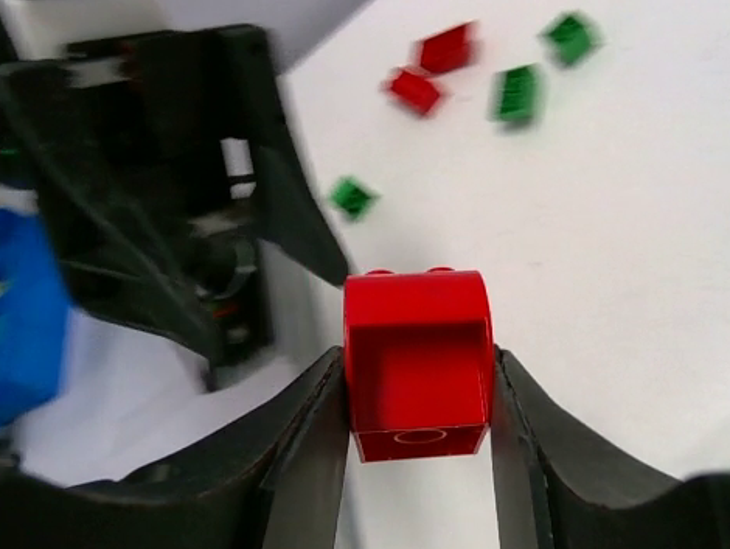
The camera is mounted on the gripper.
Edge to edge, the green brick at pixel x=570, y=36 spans 3.2 centimeters.
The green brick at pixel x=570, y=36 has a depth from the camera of 49.3 centimeters.
